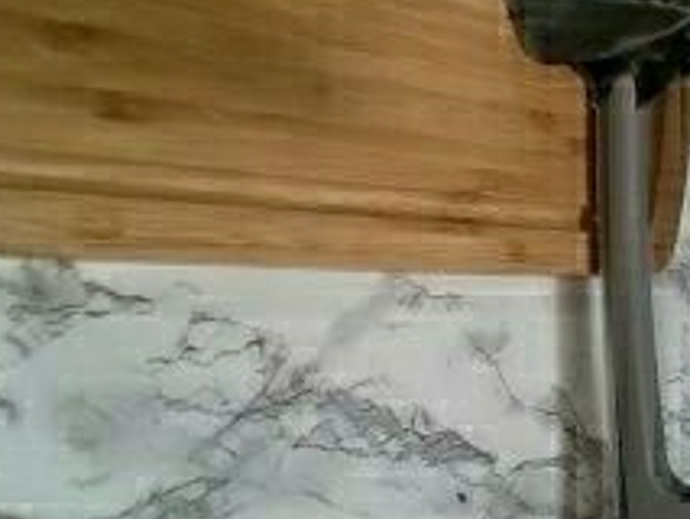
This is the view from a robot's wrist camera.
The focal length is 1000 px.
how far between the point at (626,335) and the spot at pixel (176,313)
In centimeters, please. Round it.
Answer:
14 centimetres
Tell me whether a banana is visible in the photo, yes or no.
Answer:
No, there isn't one.
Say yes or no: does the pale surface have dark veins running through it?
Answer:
Yes, dark grey veins run across the pale surface.
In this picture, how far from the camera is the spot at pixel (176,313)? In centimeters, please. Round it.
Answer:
28 centimetres
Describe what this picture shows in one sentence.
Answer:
A wooden board with a groove along its edge lies on a white, grey-veined marble-look surface, with a grey bar and a crumpled black piece at the right.
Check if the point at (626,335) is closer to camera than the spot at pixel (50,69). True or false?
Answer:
False
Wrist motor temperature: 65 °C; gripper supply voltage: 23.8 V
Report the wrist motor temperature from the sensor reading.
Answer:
The wrist motor temperature is 65 °C.
